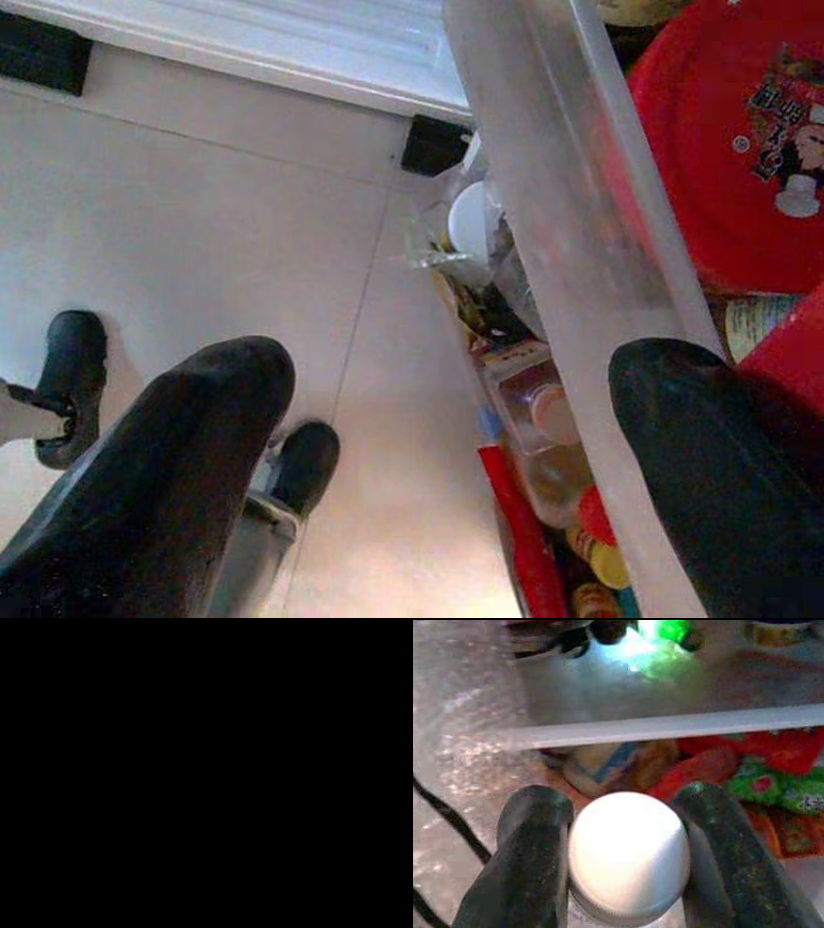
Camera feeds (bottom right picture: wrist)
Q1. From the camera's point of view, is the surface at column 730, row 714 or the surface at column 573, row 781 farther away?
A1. The farther one is the surface at column 573, row 781.

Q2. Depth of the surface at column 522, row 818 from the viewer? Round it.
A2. Looks like 8 cm.

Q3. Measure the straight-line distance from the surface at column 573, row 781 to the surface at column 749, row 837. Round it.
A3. They're about 51 cm apart.

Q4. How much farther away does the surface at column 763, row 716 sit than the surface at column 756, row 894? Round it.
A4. About 38 cm further away.

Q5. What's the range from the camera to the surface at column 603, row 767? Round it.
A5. Somewhere near 57 cm.

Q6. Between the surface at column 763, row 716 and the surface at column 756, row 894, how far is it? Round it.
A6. approx 42 cm

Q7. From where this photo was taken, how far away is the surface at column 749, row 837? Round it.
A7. Close to 7 cm.

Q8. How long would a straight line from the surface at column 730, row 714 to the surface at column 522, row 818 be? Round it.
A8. Roughly 41 cm in a straight line.

